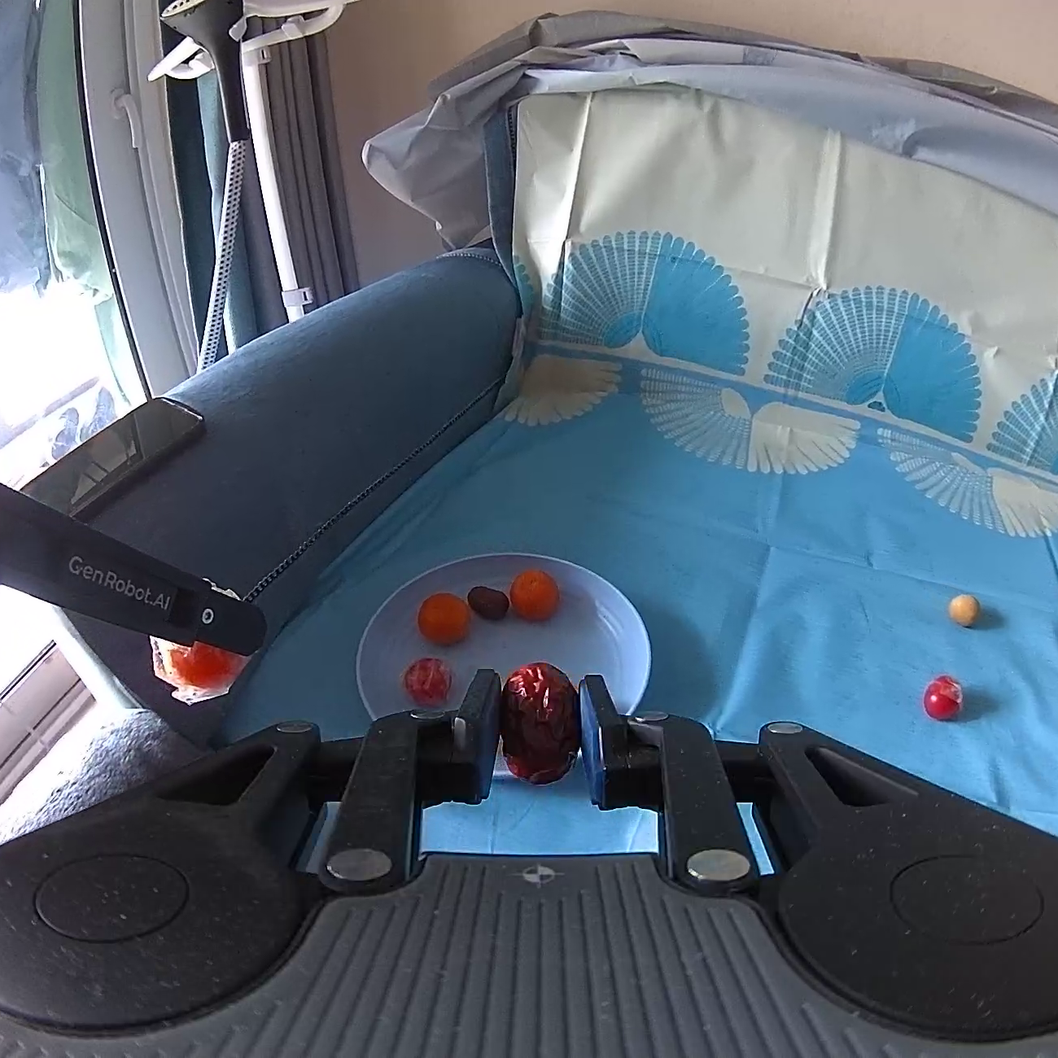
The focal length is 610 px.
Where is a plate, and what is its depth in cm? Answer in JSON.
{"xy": [593, 633], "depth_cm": 44.0}
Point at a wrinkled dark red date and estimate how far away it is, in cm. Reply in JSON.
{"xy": [539, 699], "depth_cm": 12.8}
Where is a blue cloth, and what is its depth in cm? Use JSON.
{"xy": [797, 596], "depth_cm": 47.1}
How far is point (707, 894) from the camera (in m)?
0.055
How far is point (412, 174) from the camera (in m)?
0.721
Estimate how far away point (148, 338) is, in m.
0.975
